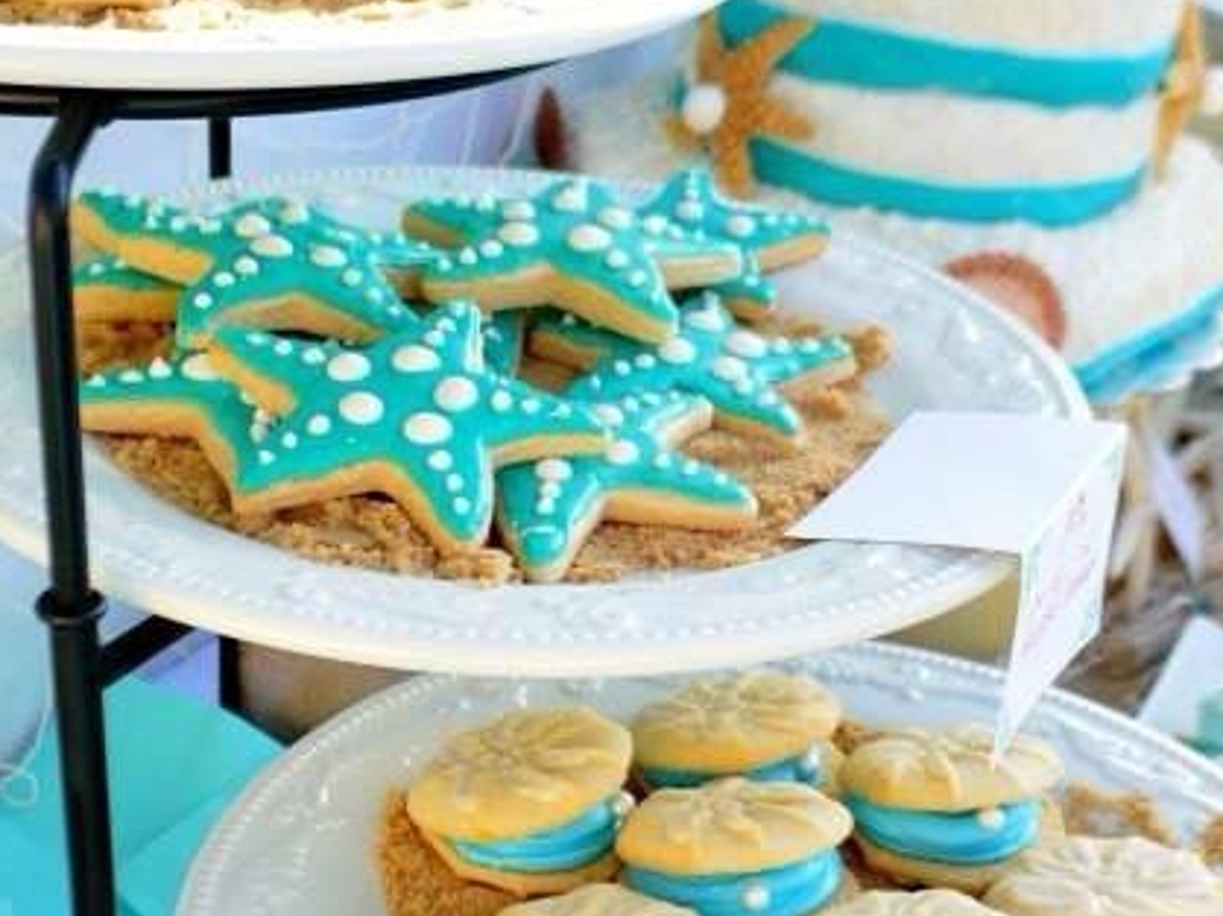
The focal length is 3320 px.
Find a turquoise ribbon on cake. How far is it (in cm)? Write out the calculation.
Pixel: (955, 62)
Edge pixels: (721, 27), (1154, 86)
Span in pixels = √((1154 - 721)² + (86 - 27)²) = 437 px
True span ≈ 17.5 cm
Depth = focal length · true span / span in pixels = 3320 · 17.5 / 437 = 133.0 cm
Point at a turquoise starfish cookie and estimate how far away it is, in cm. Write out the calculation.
Pixel: (396, 422)
Edge pixels: (212, 358), (604, 443)
Span in pixels = √((604 - 212)² + (443 - 358)²) = 401 px
True span ≈ 9.7 cm
Depth = focal length · true span / span in pixels = 3320 · 9.7 / 401 = 80.3 cm
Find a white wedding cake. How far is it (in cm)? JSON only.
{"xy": [966, 83], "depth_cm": 133.3}
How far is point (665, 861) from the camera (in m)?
0.883
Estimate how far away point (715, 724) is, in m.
0.929
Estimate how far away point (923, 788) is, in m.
0.910
